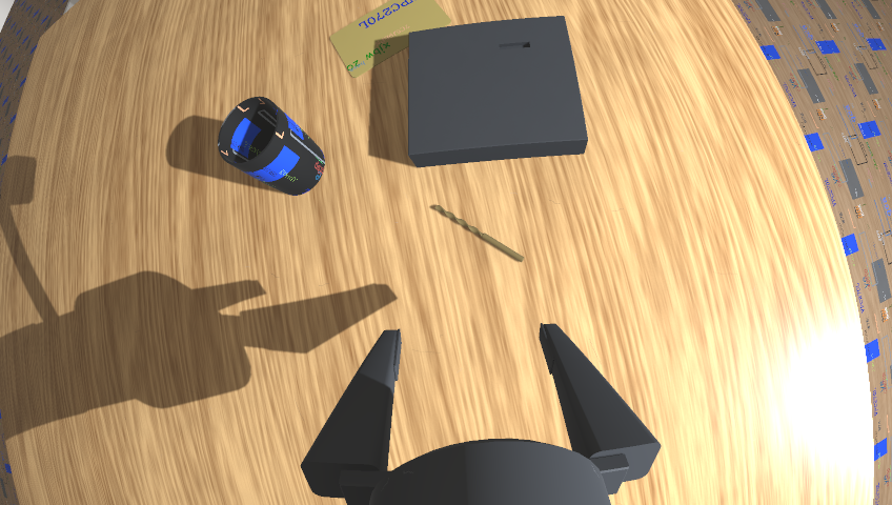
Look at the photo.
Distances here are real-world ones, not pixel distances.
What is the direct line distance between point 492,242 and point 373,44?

18.0 cm.

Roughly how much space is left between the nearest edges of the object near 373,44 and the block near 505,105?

0.7 cm.

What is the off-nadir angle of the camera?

15 degrees.

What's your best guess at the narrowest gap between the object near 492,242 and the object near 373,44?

12.1 cm.

